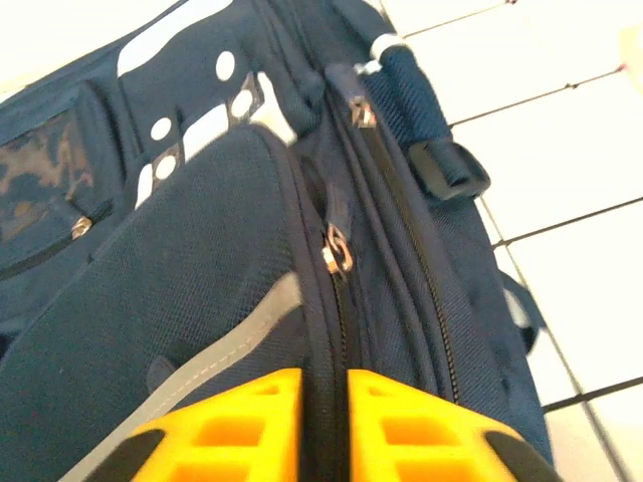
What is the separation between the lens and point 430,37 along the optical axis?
13.18 inches

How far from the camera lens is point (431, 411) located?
0.233 feet

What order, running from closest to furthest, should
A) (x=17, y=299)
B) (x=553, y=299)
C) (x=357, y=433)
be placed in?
(x=357, y=433) < (x=553, y=299) < (x=17, y=299)

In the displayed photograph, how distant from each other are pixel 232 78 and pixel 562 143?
9.46 inches

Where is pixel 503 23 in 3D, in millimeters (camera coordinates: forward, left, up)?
(329, -154, 184)

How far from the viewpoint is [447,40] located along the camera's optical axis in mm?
331

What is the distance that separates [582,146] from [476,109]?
7.8 cm

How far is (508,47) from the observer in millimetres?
319

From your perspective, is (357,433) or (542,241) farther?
(542,241)

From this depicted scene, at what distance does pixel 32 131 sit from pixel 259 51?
0.245 m

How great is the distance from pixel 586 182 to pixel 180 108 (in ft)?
0.976

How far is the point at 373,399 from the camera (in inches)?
2.94

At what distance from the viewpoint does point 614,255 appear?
249 mm

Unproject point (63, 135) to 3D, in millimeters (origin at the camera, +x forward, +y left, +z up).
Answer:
(355, 231, 98)

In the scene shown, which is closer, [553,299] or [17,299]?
[553,299]

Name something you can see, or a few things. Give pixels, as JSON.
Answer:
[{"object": "metal slider", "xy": [337, 251]}]

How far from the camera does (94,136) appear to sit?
1.113ft

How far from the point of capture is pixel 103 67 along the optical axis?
1.201ft
